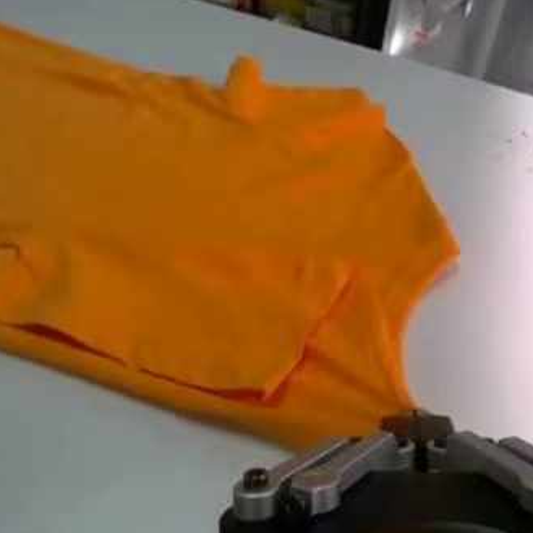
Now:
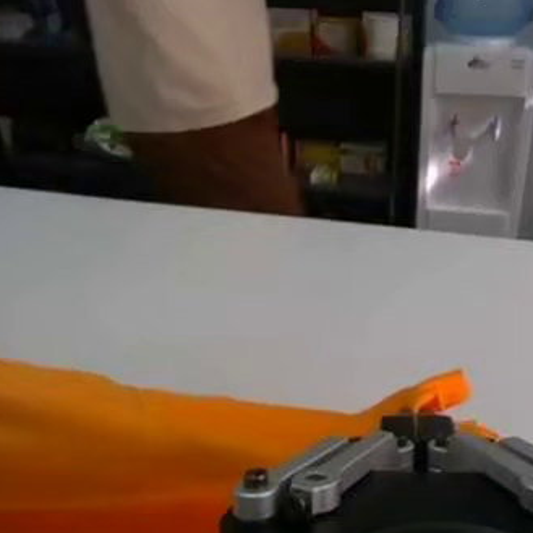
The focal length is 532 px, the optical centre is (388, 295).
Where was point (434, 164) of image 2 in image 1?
[401, 31]
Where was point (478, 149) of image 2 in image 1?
[447, 24]
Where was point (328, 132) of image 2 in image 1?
out of view
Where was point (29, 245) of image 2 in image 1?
out of view
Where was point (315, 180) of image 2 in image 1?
hidden
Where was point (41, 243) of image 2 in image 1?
out of view
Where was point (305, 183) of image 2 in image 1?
hidden
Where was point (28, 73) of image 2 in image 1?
out of view
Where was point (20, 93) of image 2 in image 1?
out of view
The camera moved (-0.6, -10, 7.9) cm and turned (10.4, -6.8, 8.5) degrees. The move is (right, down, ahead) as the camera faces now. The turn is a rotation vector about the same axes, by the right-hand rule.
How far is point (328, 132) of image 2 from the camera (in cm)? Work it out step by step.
Match in image 1: out of view, so can't triangulate
Depth ~ 186.3 cm
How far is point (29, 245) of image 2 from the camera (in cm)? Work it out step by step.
Match in image 1: out of view, so can't triangulate
Depth ~ 54.6 cm
